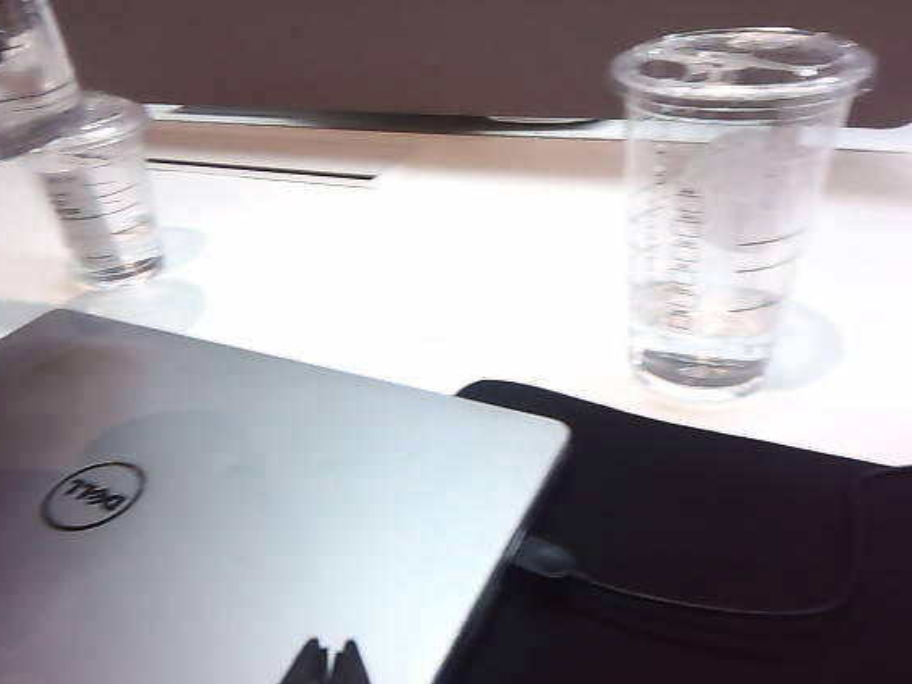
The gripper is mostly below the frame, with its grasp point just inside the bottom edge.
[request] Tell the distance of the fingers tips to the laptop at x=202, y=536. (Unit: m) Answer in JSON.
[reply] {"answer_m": 0.189}
